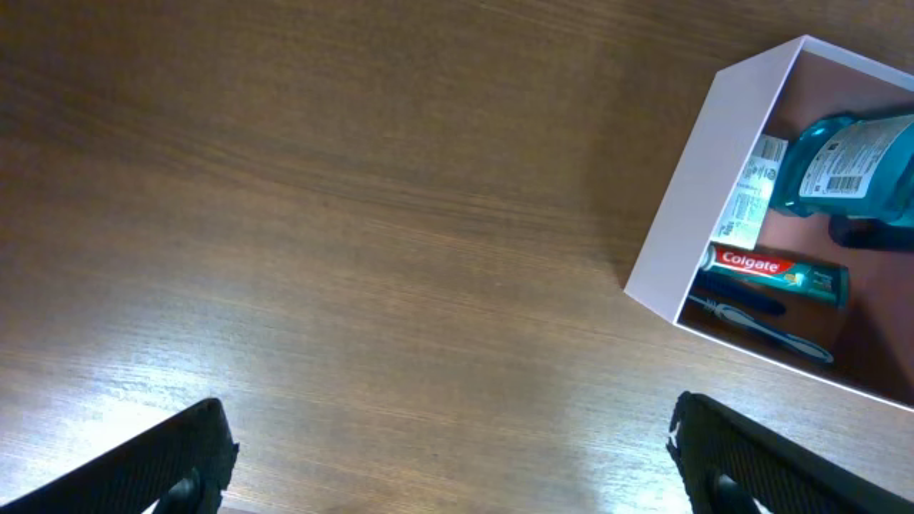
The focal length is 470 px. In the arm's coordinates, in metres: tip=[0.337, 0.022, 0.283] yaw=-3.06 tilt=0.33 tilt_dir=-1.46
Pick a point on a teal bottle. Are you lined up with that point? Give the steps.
Teal bottle: pixel (846, 177)
Where the gripper would land: (461, 253)
Gap right in the picture: about 0.249 m
Gap up in the picture: about 0.062 m
Picture right, in the arm's axes = (cos(yaw), sin(yaw)) = (cos(-3.06), sin(-3.06)) = (-0.997, -0.082)
Picture up, in the arm's axes = (-sin(yaw), cos(yaw)) = (0.082, -0.997)
Move = gap right * picture right + gap up * picture up = 0.249 * (-0.997, -0.082) + 0.062 * (0.082, -0.997) = (-0.243, -0.082) m
Target = tip + move = (0.337, 0.022) + (-0.243, -0.082) = (0.094, -0.060) m
Length of the move = sqrt((-0.243)^2 + (-0.082)^2) = 0.256 m
Lined up (within 0.02 m)? 0.256 >= 0.02, so no
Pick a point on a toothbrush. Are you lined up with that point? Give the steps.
Toothbrush: pixel (729, 313)
Where the gripper would land: (461, 253)
Gap right in the picture: about 0.227 m
Gap up in the picture: about -0.049 m
Picture right, in the arm's axes = (cos(yaw), sin(yaw)) = (cos(-3.06), sin(-3.06)) = (-0.997, -0.082)
Picture up, in the arm's axes = (-sin(yaw), cos(yaw)) = (0.082, -0.997)
Move = gap right * picture right + gap up * picture up = 0.227 * (-0.997, -0.082) + (-0.049) * (0.082, -0.997) = (-0.230, 0.030) m
Target = tip + move = (0.337, 0.022) + (-0.230, 0.030) = (0.107, 0.052) m
Length of the move = sqrt((-0.230)^2 + 0.030^2) = 0.232 m
Lined up (within 0.02 m)? 0.232 >= 0.02, so no
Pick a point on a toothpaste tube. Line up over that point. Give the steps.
Toothpaste tube: pixel (817, 280)
Where the gripper would land: (461, 253)
Gap right in the picture: about 0.290 m
Gap up in the picture: about -0.018 m
Picture right, in the arm's axes = (cos(yaw), sin(yaw)) = (cos(-3.06), sin(-3.06)) = (-0.997, -0.082)
Picture up, in the arm's axes = (-sin(yaw), cos(yaw)) = (0.082, -0.997)
Move = gap right * picture right + gap up * picture up = 0.290 * (-0.997, -0.082) + (-0.018) * (0.082, -0.997) = (-0.291, -0.006) m
Target = tip + move = (0.337, 0.022) + (-0.291, -0.006) = (0.046, 0.016) m
Length of the move = sqrt((-0.291)^2 + (-0.006)^2) = 0.291 m
Lined up before moving (within 0.02 m)? 0.291 >= 0.02, so no
